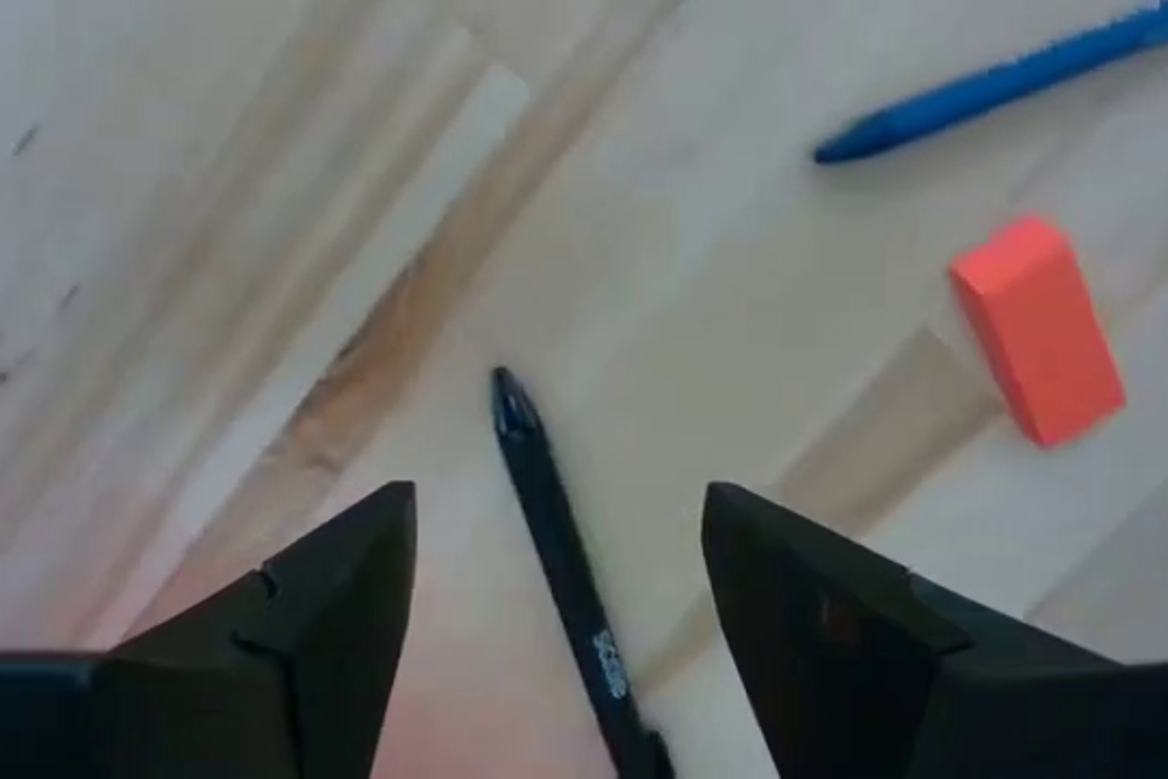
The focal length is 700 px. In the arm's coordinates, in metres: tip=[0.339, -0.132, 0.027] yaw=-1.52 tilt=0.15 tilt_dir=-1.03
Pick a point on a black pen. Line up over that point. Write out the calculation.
Black pen: pixel (556, 548)
Spot straight below the gripper: (533, 435)
Gap right in the image: about 0.006 m
Gap up in the image: about -0.027 m
Image right, in the arm's axes = (cos(yaw), sin(yaw)) = (cos(-1.52), sin(-1.52)) = (0.051, -0.999)
Image up, in the arm's axes = (-sin(yaw), cos(yaw)) = (0.999, 0.051)
Move = gap right * image right + gap up * image up = 0.006 * (0.051, -0.999) + (-0.027) * (0.999, 0.051) = (-0.027, -0.007) m
New position = tip + move = (0.339, -0.132) + (-0.027, -0.007) = (0.312, -0.139) m
Distance to move = sqrt((-0.027)^2 + (-0.007)^2) = 0.028 m
Lined up before moving (within 0.02 m)? 0.028 >= 0.02, so no
